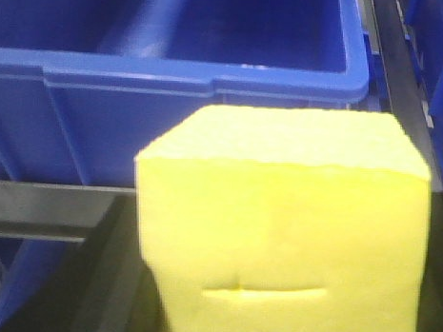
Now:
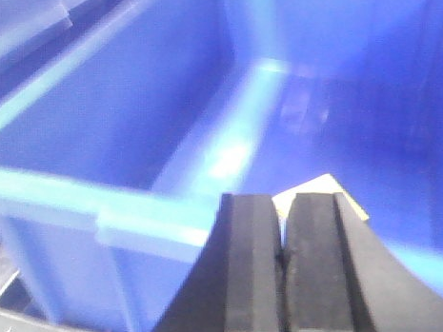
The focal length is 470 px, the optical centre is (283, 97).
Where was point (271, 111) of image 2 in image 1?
[180, 12]
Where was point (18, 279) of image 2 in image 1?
out of view
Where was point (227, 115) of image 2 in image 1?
[139, 18]
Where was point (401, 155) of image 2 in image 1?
[291, 38]
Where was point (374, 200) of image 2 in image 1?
hidden
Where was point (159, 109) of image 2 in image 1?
[75, 13]
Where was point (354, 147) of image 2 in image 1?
[253, 35]
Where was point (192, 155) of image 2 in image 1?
[112, 52]
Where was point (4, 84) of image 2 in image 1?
out of view
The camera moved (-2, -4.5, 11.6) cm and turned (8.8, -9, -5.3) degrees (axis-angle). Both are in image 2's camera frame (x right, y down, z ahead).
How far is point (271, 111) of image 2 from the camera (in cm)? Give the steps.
In image 1: (180, 12)
Lens distortion: small
With the camera's turn undone = (180, 12) rotated by (-8.8, 9, 5.3) degrees = (261, 81)
Disparity in y = 81 − 111 = -30 px
Pixels from centre = 81 − 97 = -16 px
Depth = (focal length × move down − pixels from centre × move ahead) ÷ disparity = (470 × (-4.5) − (-16) × 11.6) ÷ (-30) = (-2115 − (-185.6)) ÷ (-30) = -1929.4 ÷ (-30) = 64.3 cm
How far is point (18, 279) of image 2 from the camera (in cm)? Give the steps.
In image 1: out of view, so can't triangulate
Estimated depth ≈ 38.3 cm
